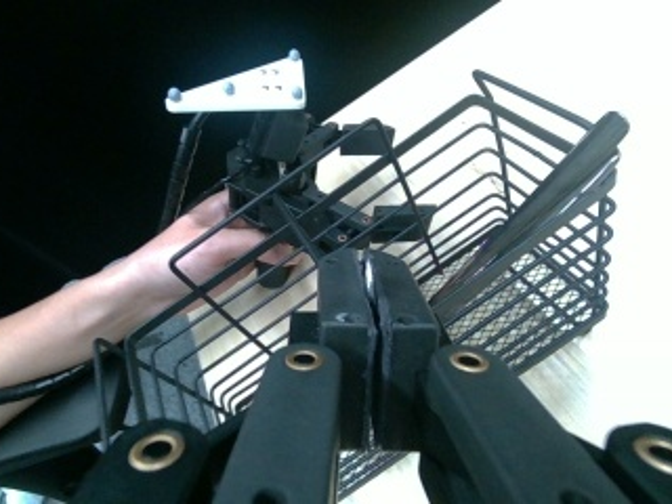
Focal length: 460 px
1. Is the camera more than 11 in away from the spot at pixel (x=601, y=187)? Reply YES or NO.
NO
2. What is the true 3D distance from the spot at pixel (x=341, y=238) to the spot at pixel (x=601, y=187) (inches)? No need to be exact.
about 6 in
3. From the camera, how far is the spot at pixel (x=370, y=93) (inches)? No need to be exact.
about 18 in
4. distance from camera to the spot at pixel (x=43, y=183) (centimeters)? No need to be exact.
about 100 cm
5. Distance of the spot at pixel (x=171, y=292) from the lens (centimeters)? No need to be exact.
about 30 cm
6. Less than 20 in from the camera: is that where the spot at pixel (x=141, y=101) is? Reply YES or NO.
NO
